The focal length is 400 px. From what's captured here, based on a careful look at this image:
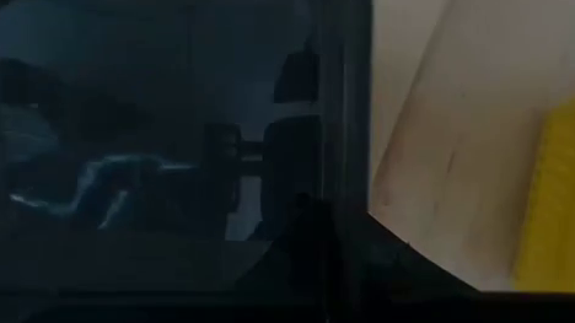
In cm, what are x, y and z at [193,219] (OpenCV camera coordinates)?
(-4.9, 3.0, 20.9)

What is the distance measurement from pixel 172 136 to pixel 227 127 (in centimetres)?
2.9

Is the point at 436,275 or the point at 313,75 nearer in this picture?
the point at 436,275

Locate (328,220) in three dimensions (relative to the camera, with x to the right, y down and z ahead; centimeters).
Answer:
(0.9, 1.3, 9.1)

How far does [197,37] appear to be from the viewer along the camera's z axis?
195 mm

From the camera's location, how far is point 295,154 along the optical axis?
7.86 inches

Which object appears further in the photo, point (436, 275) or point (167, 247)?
point (167, 247)

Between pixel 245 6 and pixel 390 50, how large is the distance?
0.07m

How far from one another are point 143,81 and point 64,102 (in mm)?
43

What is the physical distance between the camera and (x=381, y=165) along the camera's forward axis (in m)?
0.20

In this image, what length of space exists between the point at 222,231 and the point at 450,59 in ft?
0.46

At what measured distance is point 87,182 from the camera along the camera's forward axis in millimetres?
210

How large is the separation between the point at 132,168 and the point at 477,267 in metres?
0.18

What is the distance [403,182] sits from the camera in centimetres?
19.7

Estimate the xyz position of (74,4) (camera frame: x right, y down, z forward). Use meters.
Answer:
(-0.106, -0.078, 0.196)

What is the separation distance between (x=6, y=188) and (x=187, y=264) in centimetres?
10.4

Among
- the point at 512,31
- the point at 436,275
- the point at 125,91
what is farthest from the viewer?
the point at 125,91

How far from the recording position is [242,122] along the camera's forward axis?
0.658ft

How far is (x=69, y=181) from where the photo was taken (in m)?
0.21

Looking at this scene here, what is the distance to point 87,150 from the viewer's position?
20.7 cm

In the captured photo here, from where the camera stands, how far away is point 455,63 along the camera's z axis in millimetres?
184

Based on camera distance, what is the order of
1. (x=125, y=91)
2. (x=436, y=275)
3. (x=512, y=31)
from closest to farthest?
1. (x=436, y=275)
2. (x=512, y=31)
3. (x=125, y=91)
